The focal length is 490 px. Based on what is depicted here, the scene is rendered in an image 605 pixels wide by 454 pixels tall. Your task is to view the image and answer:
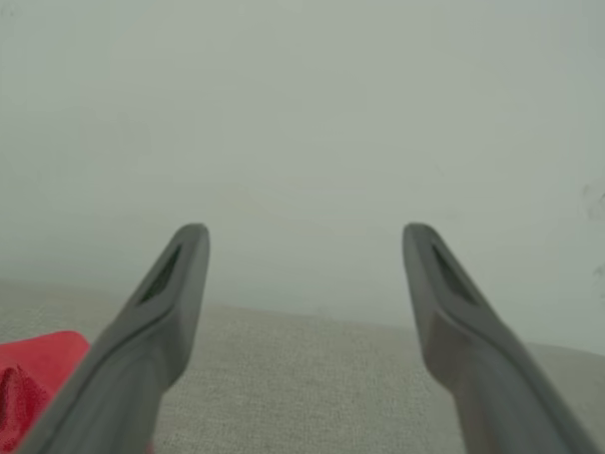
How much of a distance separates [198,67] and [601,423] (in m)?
0.518

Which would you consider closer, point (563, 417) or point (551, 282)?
point (563, 417)

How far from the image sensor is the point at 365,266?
0.628m

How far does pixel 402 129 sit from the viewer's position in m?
0.566

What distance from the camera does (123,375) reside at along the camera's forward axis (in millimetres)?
72

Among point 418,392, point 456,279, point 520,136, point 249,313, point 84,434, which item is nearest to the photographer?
point 84,434

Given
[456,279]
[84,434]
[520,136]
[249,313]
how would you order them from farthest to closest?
[520,136]
[249,313]
[456,279]
[84,434]

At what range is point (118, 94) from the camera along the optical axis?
1.894ft

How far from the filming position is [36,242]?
2.144 feet

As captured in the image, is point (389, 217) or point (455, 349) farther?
point (389, 217)

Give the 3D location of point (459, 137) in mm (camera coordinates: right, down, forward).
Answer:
(182, -104, 564)

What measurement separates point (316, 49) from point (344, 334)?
0.315 metres

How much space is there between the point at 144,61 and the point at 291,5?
183 mm

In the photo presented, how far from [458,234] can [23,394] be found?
1.598 ft

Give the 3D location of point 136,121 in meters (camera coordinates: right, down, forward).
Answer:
(-0.202, -0.128, 0.587)

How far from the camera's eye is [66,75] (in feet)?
1.886

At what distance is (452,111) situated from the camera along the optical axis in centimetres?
55.5

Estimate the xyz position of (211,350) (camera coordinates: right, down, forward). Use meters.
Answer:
(-0.073, 0.098, 0.390)

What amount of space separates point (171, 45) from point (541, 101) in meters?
0.426

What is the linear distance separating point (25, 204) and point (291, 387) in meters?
0.479

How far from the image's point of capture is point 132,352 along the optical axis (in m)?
0.075

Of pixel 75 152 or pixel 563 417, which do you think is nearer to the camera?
pixel 563 417

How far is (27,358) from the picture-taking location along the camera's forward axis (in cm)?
29.5
